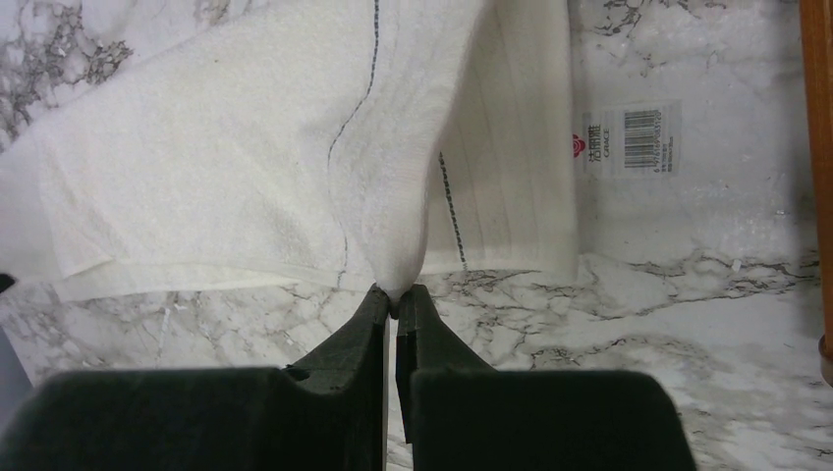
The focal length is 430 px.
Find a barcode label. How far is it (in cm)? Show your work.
Position in the image: (632, 131)
Opposite edges: (628, 105), (631, 176)
Size in the image = √((631 - 628)² + (176 - 105)²) = 71 px
True size ≈ 2.8 cm
Distance from the camera = focal length · true size / size in the image = 430 · 2.8 / 71 = 17.0 cm
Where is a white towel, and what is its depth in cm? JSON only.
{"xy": [252, 166], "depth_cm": 27.1}
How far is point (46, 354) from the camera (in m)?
0.581
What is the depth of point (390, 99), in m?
0.203
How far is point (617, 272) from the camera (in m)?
0.190
